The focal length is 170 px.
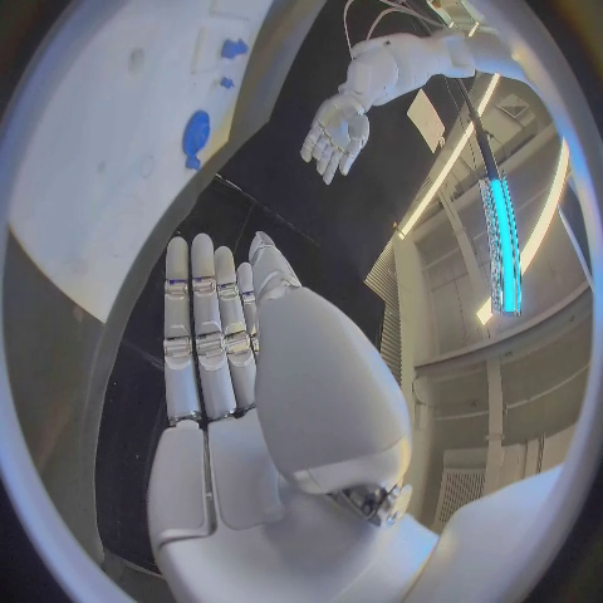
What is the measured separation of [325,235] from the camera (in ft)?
3.463

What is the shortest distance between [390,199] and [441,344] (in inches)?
84.93

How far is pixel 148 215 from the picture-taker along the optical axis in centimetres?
17.7

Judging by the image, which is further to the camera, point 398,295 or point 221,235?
point 398,295

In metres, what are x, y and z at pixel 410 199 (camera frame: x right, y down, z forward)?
(0.780, -0.555, 0.929)

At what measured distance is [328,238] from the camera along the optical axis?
106.3 centimetres

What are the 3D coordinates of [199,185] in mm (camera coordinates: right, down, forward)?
(-212, -202, 305)

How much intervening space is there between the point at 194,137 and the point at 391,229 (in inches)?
47.19

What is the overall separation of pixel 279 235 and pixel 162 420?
1.052 m

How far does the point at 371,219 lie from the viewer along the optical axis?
3.302ft

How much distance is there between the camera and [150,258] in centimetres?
22.3

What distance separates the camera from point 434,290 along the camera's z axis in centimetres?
227.7

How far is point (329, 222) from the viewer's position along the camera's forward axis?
1018 millimetres

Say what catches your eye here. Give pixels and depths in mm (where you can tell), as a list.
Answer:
- white task board (113, 140)
- black bench (269, 206): 966 mm

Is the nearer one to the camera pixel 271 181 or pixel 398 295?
pixel 271 181

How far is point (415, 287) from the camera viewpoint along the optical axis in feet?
6.856

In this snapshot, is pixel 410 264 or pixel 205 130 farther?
pixel 410 264

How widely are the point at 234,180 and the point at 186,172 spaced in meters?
0.773
